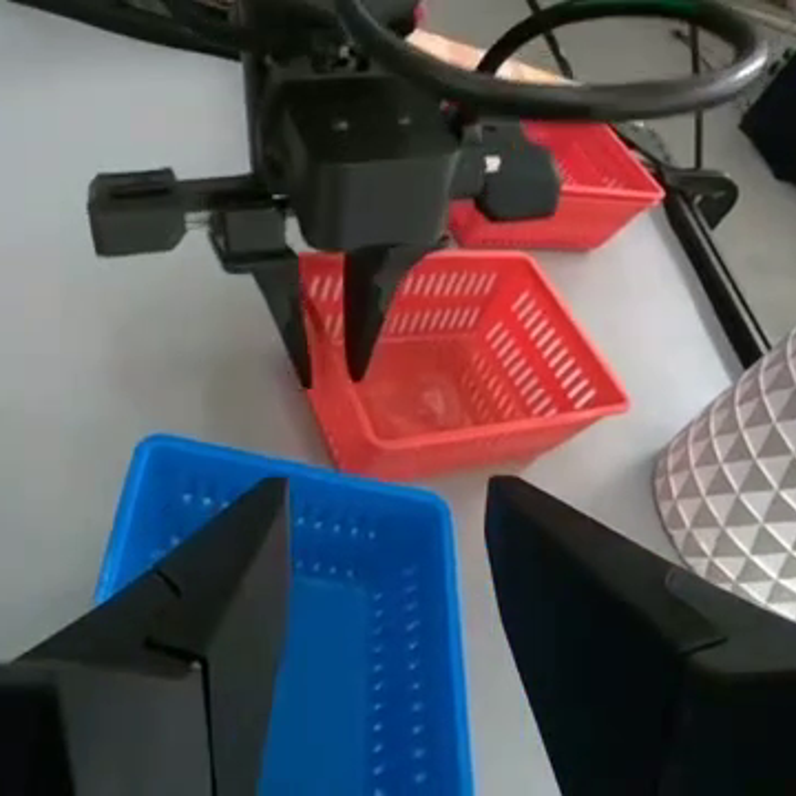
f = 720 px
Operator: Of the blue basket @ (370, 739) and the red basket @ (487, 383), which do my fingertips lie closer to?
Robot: the blue basket
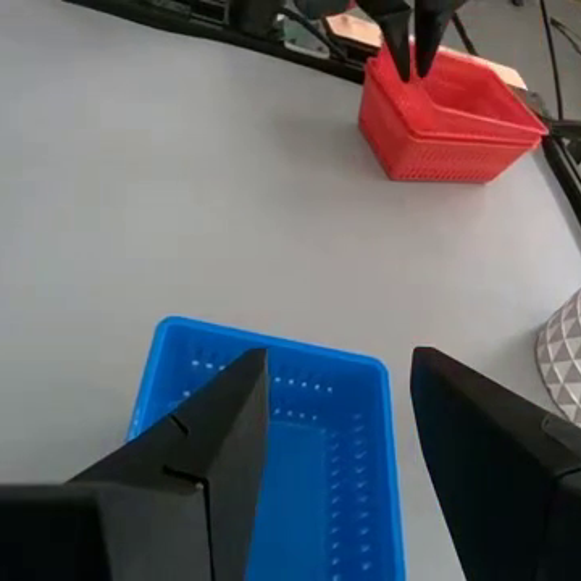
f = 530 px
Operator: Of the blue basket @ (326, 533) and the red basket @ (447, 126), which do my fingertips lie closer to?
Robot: the blue basket
